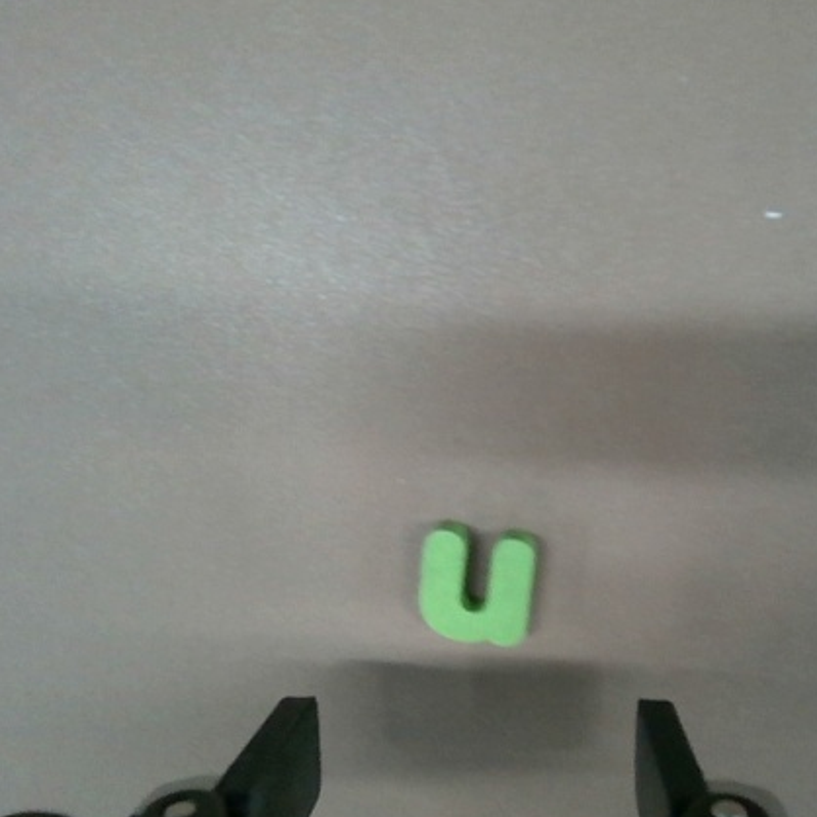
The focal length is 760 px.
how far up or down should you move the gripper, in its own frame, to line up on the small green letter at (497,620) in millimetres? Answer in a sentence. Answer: The small green letter at (497,620) is 31 millimetres up.
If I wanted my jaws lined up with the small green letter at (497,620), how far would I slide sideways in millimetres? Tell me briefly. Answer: Probably 5 millimetres right.
